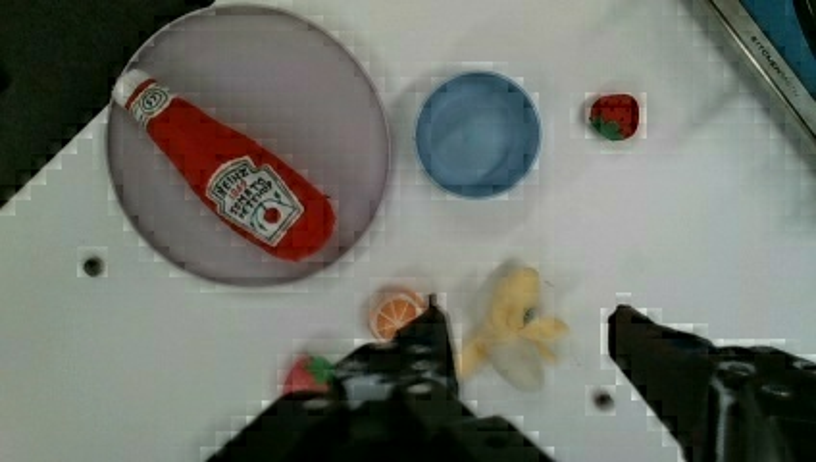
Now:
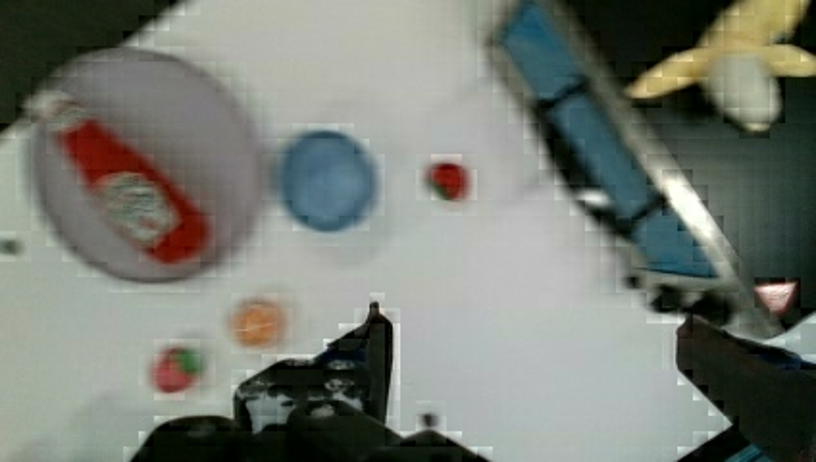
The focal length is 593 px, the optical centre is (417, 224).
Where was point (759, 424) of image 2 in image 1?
on the gripper
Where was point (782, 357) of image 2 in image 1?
on the gripper
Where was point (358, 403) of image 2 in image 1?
on the gripper
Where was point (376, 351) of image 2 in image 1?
on the gripper
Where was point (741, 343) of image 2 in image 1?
on the gripper
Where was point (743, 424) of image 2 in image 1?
on the gripper
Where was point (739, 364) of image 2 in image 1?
on the gripper
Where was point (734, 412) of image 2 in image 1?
on the gripper
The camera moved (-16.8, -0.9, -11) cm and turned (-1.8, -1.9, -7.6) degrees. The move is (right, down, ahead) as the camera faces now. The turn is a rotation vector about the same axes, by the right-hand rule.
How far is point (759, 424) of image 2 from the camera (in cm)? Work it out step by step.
Same point in image 1: it moves with the camera, so can't triangulate
Depth ≈ 13.2 cm
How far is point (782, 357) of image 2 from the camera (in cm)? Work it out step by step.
Same point in image 1: it moves with the camera, so can't triangulate
Depth ≈ 13.2 cm
